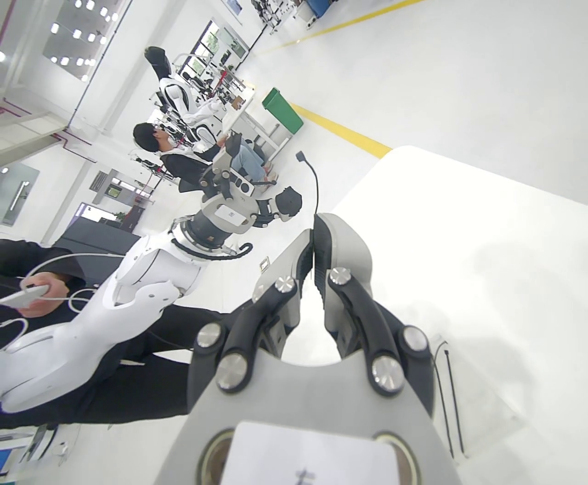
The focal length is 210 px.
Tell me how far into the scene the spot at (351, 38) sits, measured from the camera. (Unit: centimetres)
Depth: 272.4 centimetres.

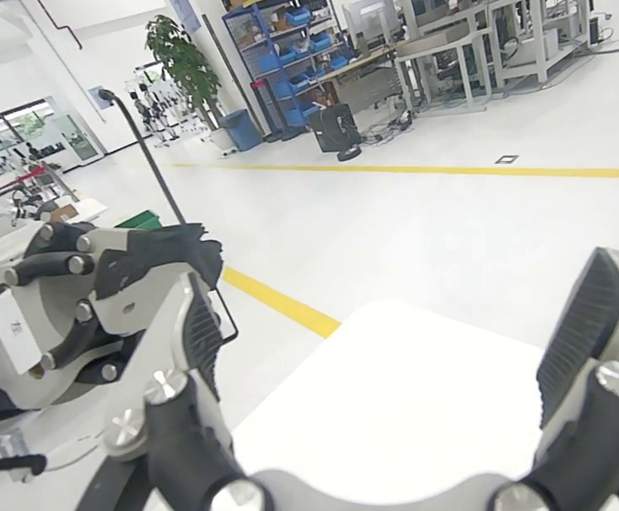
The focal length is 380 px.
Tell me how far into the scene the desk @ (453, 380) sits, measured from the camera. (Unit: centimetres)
Depth: 42.4 centimetres.

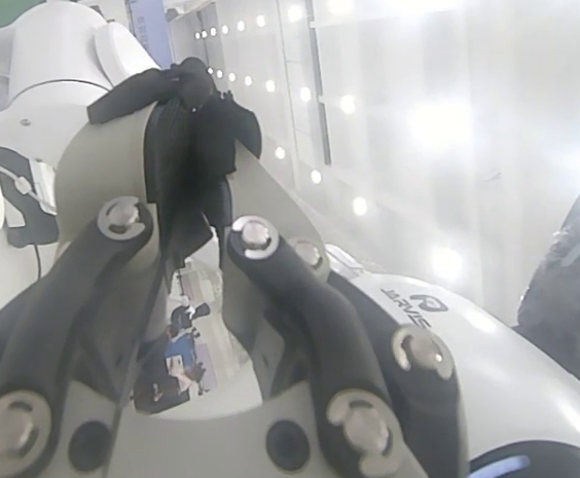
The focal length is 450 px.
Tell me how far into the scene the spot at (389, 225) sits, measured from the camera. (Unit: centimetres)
Depth: 580.3 centimetres.

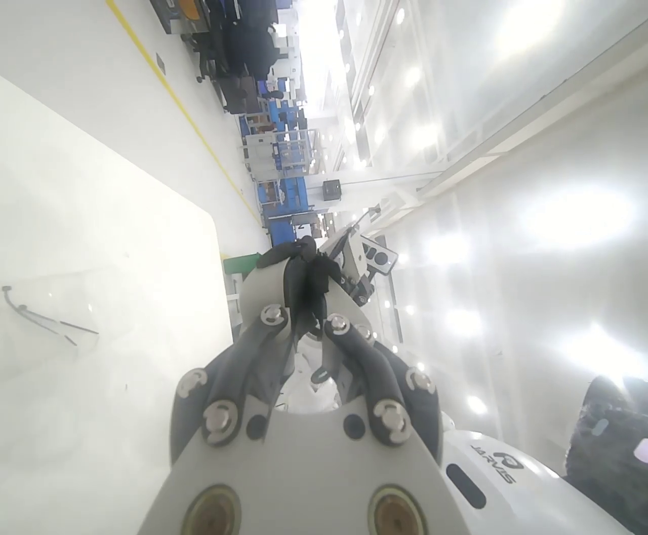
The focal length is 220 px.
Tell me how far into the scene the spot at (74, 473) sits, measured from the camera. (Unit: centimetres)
Depth: 25.1 centimetres.

